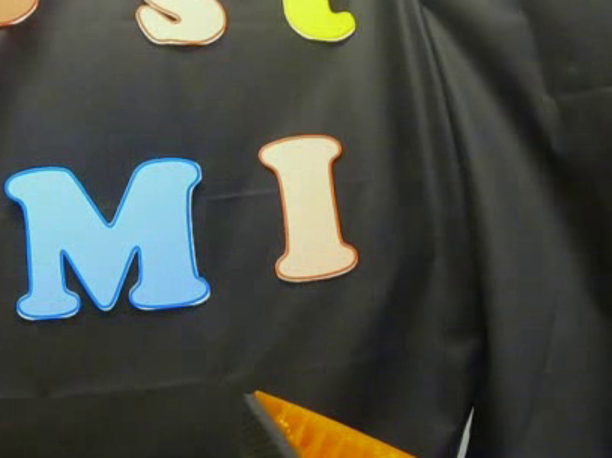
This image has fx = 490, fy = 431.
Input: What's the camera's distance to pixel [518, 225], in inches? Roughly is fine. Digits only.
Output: 36
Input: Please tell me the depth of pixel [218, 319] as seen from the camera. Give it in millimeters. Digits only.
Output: 876
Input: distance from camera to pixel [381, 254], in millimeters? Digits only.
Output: 1003
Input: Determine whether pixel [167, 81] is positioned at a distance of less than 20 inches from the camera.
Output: No.
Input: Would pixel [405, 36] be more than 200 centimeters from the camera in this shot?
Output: No.
